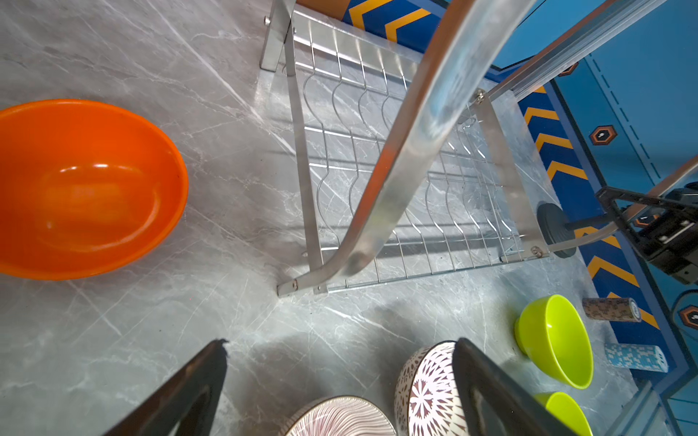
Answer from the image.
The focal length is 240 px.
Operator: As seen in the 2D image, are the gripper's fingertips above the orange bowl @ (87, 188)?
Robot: No.
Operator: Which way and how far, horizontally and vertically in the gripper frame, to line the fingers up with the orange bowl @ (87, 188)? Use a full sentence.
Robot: The in-plane displacement from the gripper axis to the orange bowl @ (87, 188) amounts to 18.2 cm left and 2.4 cm up.
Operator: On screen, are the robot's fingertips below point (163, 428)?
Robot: No.
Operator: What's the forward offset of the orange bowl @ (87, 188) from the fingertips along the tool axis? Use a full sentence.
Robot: For the fingertips to be even with the orange bowl @ (87, 188), the arm must advance 10.2 cm.
